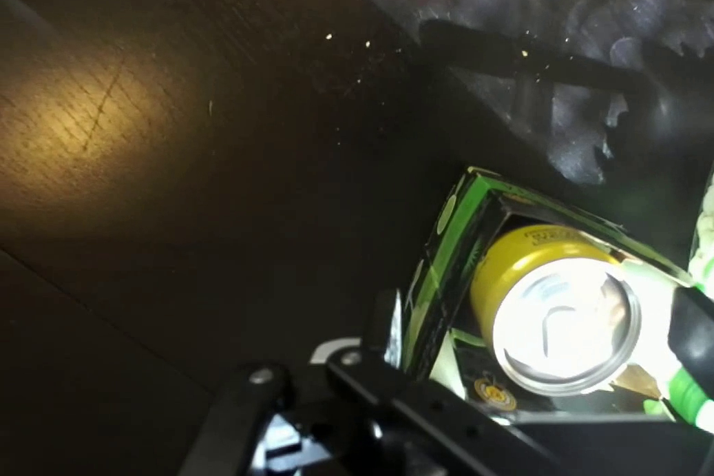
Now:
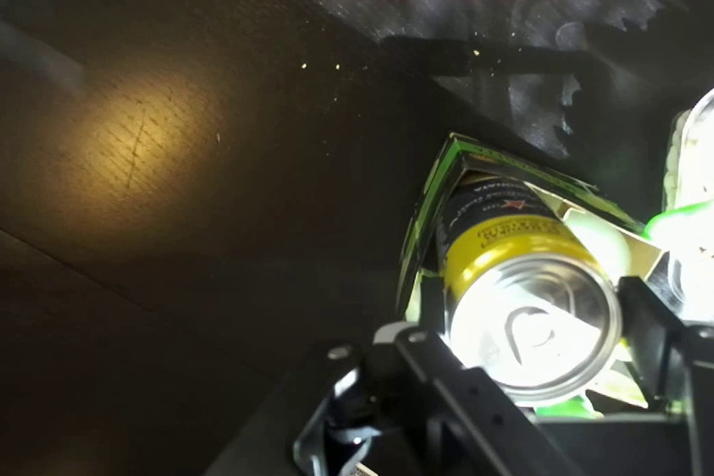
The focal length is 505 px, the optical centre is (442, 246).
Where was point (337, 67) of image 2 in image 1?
[367, 44]
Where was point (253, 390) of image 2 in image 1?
[200, 414]
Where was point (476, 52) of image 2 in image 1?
[524, 52]
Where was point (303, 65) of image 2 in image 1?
[328, 36]
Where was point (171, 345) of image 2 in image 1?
[106, 350]
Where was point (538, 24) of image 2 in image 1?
[595, 33]
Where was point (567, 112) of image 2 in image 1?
[609, 134]
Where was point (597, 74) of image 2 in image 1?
[647, 97]
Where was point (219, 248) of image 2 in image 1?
[188, 238]
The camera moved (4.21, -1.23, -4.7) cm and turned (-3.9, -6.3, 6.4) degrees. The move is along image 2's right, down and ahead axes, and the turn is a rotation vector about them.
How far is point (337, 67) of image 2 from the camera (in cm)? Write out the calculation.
Match in image 1: (367, 44)
Lens distortion: small
Corrected for the turn = (367, 44) rotated by (3.9, 6.3, -6.4) degrees = (397, 13)
Disparity in x = 397 - 337 = 60 px
Pixels from centre = 397 - 442 = -45 px
Depth = (focal length · move right - pixels from centre · move ahead) / disparity = (505 · 4.21 - (-45) · (-4.7)) / 60 = (2126.05 - 211.5) / 60 = 1914.55 / 60 = 31.9 cm
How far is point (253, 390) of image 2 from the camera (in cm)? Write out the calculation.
Match in image 1: (200, 414)
Lens distortion: small
Corrected for the turn = (200, 414) rotated by (3.9, 6.3, -6.4) degrees = (286, 392)
Disparity in x = 286 - 253 = 33 px
Pixels from centre = 286 - 442 = -156 px
Depth = (focal length · move right - pixels from centre · move ahead) / disparity = (505 · 4.21 - (-156) · (-4.7)) / 33 = (2126.05 - 733.2) / 33 = 1392.85 / 33 = 42.2 cm
